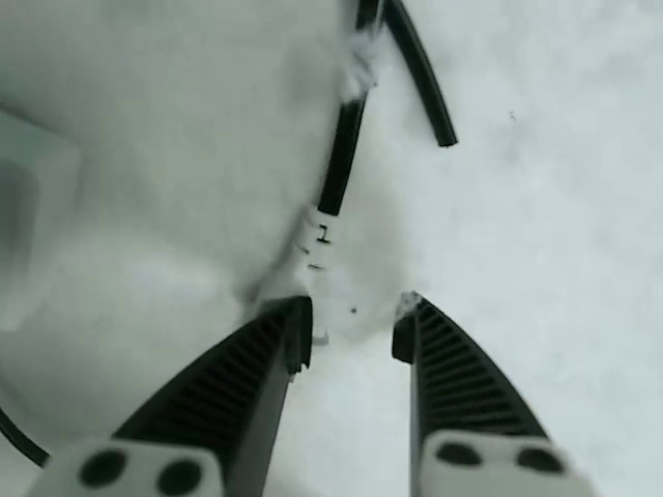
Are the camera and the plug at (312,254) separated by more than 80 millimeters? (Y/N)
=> Y.
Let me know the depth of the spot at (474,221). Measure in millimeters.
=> Approximately 115 millimeters.
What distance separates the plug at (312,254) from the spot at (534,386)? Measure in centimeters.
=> Approximately 8.1 centimeters.
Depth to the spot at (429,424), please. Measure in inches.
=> Approximately 3.4 inches.
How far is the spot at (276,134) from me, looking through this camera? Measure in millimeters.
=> Approximately 106 millimeters.
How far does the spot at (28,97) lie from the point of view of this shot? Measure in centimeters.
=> Approximately 10.4 centimeters.
